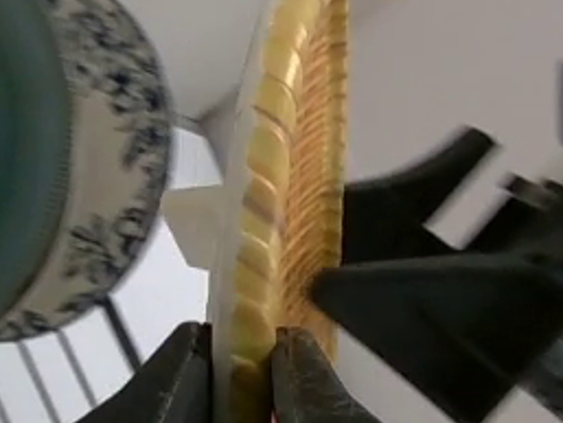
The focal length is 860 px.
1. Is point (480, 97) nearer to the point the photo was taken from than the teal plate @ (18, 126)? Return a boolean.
false
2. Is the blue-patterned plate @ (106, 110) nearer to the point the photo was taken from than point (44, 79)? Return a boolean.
false
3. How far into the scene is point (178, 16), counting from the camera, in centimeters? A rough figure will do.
Roughly 90 centimeters from the viewpoint.
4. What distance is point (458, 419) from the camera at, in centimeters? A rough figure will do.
About 30 centimeters from the camera.
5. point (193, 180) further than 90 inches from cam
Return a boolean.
false
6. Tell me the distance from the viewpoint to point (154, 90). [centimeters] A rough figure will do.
I'd say 46 centimeters.
